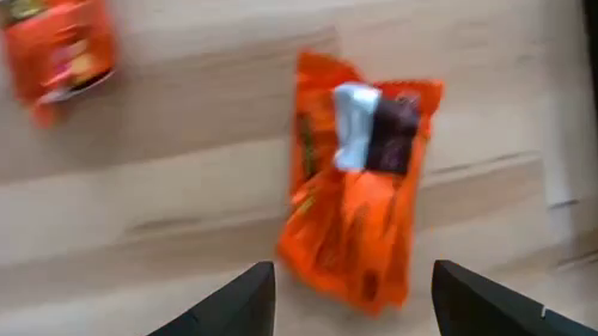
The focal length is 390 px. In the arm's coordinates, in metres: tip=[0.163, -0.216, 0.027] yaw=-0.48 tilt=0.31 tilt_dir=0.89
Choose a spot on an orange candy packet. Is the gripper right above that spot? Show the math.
Orange candy packet: at (346, 239)
Spot straight below the gripper: (351, 262)
Offset right in the picture ≈ -0.001 m
Offset up in the picture ≈ 0.007 m
Picture right, in the arm's axes = (cos(yaw), sin(yaw)) = (cos(-0.48), sin(-0.48)) = (0.887, -0.462)
Picture up, in the arm's axes = (-sin(yaw), cos(yaw)) = (0.462, 0.887)
Move = offset right · picture right + offset up · picture up = -0.001 · (0.887, -0.462) + 0.007 · (0.462, 0.887) = (0.002, 0.007) m
New position = tip + move = (0.163, -0.216) + (0.002, 0.007) = (0.165, -0.209) m
Distance to move = √(0.002² + 0.007²) = 0.007 m
Lined up (within 0.02 m)? 0.007 < 0.02, so yes
